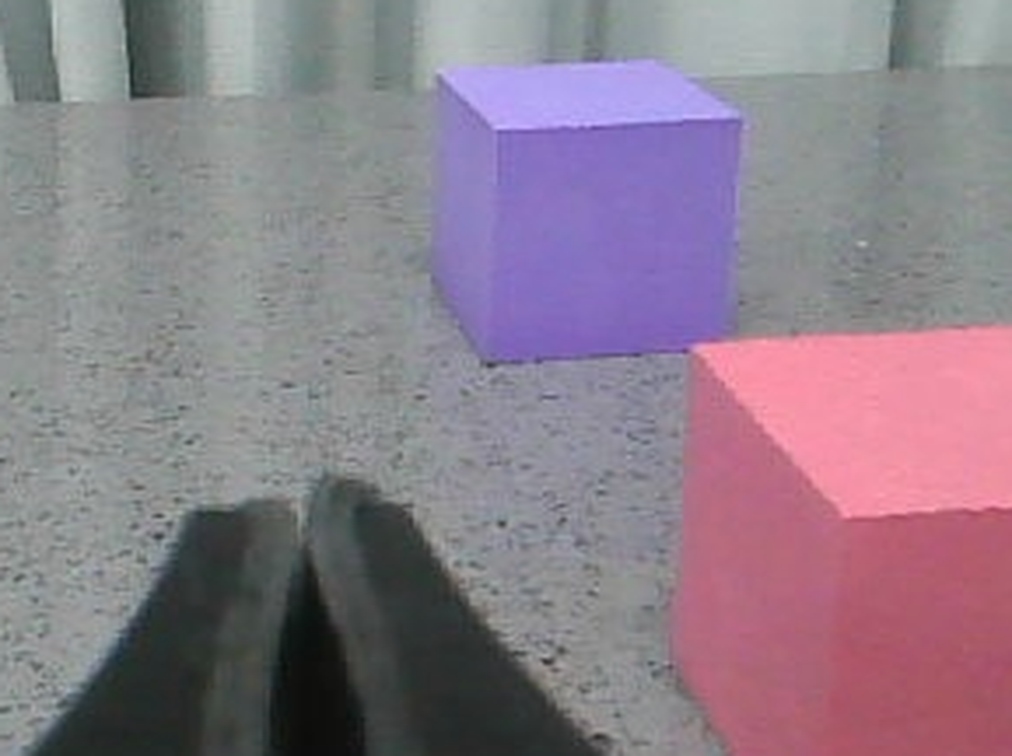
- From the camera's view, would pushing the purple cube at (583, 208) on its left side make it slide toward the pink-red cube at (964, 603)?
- Yes.
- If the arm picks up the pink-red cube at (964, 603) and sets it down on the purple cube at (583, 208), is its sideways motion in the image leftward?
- Yes.
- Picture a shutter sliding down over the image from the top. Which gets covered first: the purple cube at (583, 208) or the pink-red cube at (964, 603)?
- The purple cube.
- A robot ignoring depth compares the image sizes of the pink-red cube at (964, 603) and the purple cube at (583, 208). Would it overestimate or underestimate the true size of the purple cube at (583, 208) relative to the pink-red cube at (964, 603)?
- Underestimate.
